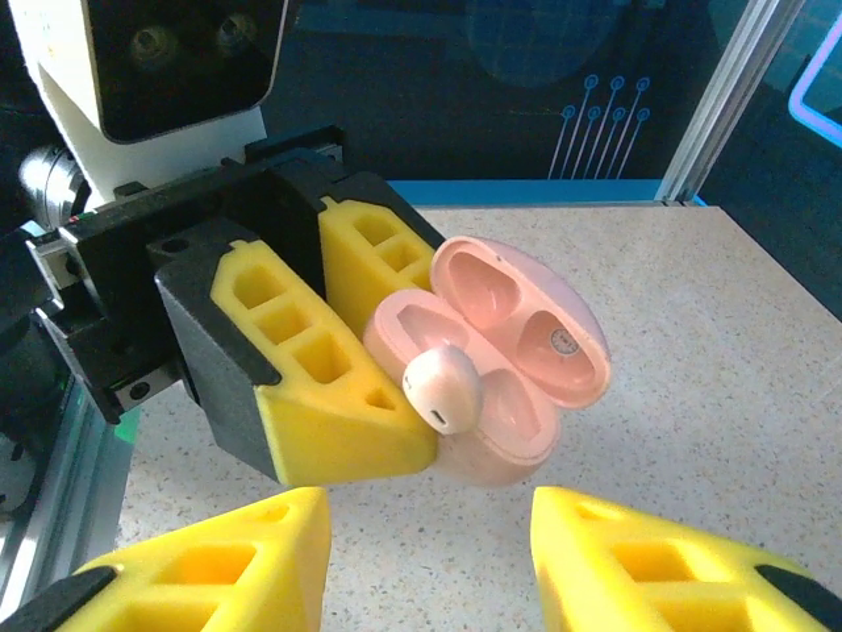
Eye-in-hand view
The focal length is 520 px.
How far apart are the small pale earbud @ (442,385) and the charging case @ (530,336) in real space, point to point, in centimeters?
About 3.0 cm apart.

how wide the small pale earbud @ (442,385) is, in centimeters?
My estimate is 1.4 cm.

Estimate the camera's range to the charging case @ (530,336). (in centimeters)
It's roughly 11.3 cm from the lens.

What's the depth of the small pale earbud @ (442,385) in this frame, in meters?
Maybe 0.093 m.

